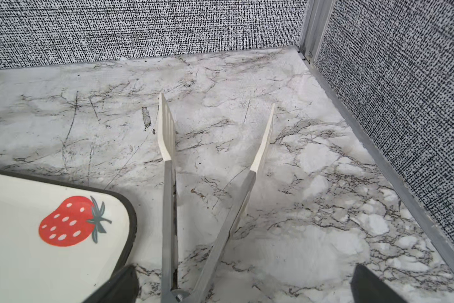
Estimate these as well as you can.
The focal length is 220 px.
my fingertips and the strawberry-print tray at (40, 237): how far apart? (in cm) Approx. 22.2 centimetres
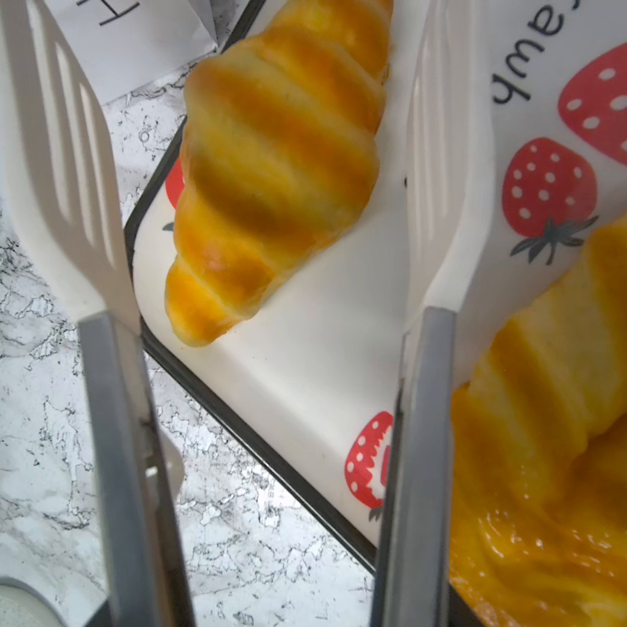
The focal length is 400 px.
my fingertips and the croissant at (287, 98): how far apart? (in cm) Approx. 13.4 centimetres
